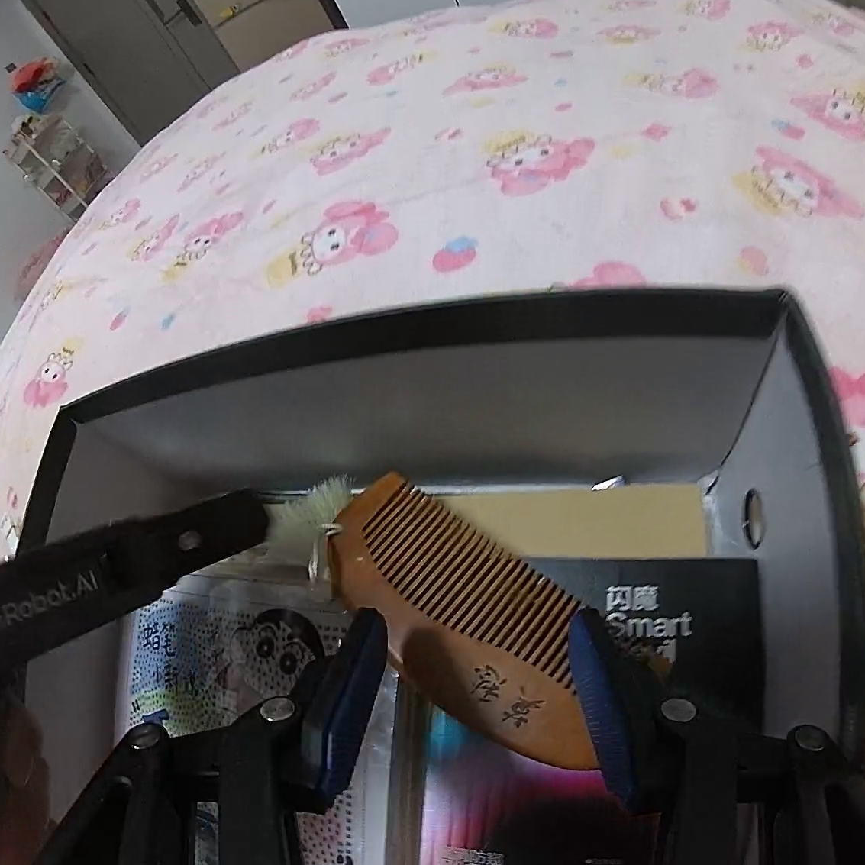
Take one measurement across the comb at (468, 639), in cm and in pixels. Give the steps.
True size ≈ 5.1 cm
Edges: (428, 699), (523, 560)
Size in pixels = √((523 − 428)² + (699 − 560)²) = 168 px
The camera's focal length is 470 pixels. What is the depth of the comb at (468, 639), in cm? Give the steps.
Depth = focal length × true size / size in pixels = 470 × 5.1 / 168 = 14.3 cm
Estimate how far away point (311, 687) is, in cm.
8.6
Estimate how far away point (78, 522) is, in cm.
17.2
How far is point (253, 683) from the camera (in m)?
0.16
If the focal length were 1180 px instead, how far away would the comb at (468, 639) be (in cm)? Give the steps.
Depth = focal length × true size / size in pixels = 1180 × 5.1 / 168 = 35.8 cm
